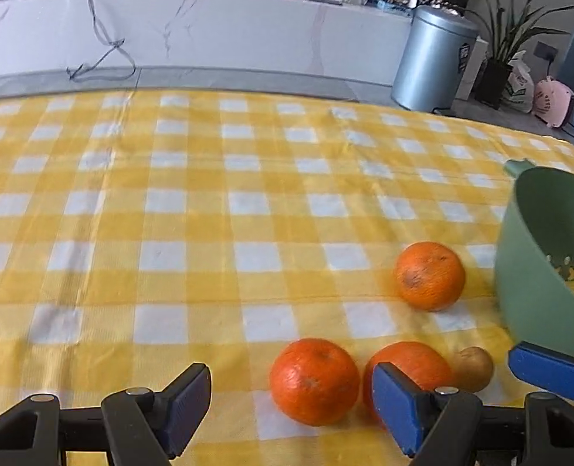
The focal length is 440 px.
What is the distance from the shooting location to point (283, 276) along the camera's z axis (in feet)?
0.912

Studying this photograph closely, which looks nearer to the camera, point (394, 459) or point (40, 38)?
point (394, 459)

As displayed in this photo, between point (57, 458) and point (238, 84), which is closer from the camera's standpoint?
point (57, 458)

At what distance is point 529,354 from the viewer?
16.0cm

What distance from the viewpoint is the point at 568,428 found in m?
0.074

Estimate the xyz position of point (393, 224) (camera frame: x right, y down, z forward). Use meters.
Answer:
(0.084, -0.008, 0.340)

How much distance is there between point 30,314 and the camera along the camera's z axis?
0.220m

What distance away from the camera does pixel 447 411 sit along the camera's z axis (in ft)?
0.284

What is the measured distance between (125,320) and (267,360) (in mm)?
83

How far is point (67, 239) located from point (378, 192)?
250 mm

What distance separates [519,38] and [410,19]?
586 mm

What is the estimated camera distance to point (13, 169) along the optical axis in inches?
12.47

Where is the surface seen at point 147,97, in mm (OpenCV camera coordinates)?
(-147, -145, 434)

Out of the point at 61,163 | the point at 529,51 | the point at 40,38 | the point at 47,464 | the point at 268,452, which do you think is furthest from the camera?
the point at 529,51

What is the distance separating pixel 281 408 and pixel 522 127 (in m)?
2.010

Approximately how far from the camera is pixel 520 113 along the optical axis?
192.7cm

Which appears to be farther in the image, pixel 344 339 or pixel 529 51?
pixel 529 51

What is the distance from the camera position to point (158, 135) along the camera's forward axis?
379mm

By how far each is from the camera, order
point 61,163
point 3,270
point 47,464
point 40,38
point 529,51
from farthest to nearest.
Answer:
point 529,51
point 40,38
point 61,163
point 3,270
point 47,464

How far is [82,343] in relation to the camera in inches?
8.43

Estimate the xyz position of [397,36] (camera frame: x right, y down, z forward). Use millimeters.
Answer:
(437, -793, 1587)

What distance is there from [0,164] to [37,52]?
136.2 cm

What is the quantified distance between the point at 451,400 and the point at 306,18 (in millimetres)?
1633
